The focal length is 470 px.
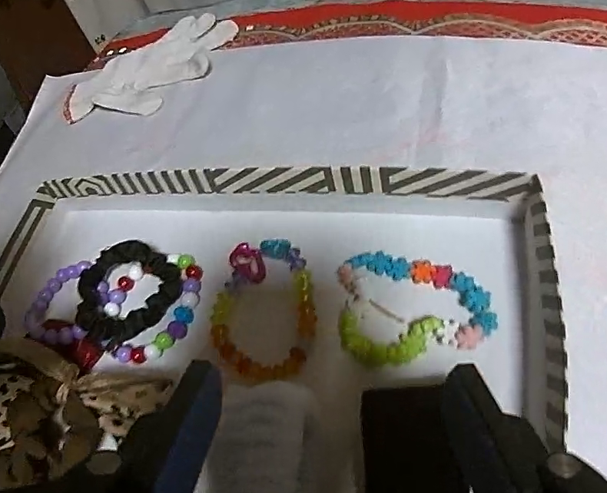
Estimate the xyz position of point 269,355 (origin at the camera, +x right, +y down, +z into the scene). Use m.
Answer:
(-0.017, 0.054, 0.231)

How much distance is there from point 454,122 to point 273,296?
0.551 ft

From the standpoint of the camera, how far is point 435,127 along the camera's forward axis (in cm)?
30.0

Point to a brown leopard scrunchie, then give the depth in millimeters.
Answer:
[41, 416], 203 millimeters

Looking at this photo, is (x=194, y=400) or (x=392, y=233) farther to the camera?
(x=392, y=233)

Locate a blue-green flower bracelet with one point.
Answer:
[416, 312]

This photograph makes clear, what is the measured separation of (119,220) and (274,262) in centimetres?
12.7

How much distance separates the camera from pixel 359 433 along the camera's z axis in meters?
0.198

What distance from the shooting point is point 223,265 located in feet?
0.887

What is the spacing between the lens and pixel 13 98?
2044 mm

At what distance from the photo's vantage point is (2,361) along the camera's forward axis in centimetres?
21.7

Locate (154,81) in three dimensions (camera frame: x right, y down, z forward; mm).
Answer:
(-143, -157, 415)

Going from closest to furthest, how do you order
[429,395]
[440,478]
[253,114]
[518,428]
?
1. [518,428]
2. [440,478]
3. [429,395]
4. [253,114]

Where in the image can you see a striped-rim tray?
[289, 183]

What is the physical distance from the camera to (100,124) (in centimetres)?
40.6

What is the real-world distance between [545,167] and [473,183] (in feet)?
0.240

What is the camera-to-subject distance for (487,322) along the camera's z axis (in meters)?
0.210

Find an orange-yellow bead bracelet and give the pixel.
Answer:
(262, 320)

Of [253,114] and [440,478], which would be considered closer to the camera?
[440,478]

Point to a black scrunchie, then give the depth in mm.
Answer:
(131,298), 274 mm

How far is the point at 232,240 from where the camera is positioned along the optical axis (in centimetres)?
27.8

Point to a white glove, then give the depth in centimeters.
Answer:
[154, 63], 42.9 centimeters

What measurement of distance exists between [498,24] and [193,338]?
0.359 meters
